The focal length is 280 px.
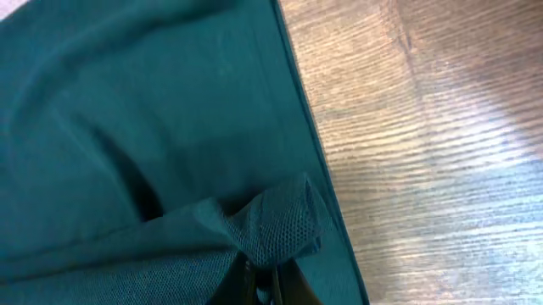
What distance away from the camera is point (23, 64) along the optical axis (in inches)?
9.12

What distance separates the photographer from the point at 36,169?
0.24 meters

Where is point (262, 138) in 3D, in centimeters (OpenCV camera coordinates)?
(-0.4, -0.8, 17.6)

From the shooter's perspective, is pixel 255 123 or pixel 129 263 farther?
pixel 129 263

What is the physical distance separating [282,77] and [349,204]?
0.280 feet

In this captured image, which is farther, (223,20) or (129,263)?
(129,263)

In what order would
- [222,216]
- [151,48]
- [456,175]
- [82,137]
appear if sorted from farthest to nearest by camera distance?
[82,137]
[151,48]
[222,216]
[456,175]

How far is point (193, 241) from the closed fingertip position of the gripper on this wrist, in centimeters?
10.2

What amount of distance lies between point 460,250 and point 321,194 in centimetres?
7.5

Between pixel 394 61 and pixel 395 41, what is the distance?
0.01 meters

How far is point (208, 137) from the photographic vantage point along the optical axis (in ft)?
0.62

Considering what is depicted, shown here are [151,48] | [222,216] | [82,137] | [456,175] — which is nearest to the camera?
[456,175]

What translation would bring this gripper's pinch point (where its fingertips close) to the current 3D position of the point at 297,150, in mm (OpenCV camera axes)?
(18, -36, 73)

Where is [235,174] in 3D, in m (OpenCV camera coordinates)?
(-0.022, 0.015, 0.183)

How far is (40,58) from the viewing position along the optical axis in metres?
0.23

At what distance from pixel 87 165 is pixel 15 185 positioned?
0.291ft

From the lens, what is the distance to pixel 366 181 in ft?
0.50

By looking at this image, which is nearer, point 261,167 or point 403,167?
point 403,167

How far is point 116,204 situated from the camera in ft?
0.70

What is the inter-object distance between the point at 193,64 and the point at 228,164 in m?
0.07

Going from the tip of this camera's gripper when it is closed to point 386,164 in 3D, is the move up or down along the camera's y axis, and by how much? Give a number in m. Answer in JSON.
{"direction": "up", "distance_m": 0.028}

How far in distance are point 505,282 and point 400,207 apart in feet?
0.19

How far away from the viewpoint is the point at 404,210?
0.484 ft

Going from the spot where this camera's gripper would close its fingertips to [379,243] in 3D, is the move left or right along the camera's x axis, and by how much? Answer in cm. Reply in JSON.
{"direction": "right", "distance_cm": 6.1}

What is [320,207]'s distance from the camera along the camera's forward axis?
0.15m

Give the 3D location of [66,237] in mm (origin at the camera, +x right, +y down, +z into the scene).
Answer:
(-172, 73, 231)

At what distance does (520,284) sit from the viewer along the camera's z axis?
0.435 ft
